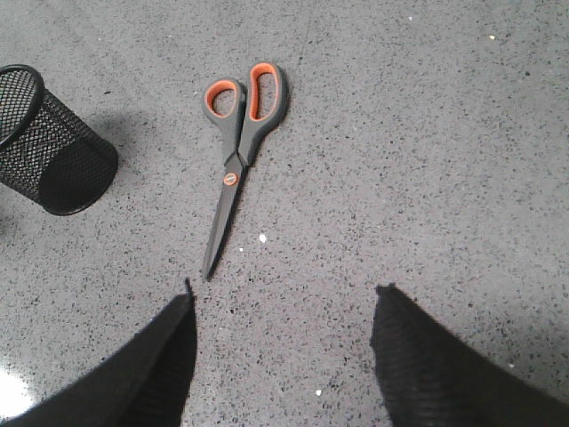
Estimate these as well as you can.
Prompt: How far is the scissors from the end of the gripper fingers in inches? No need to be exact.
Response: 10

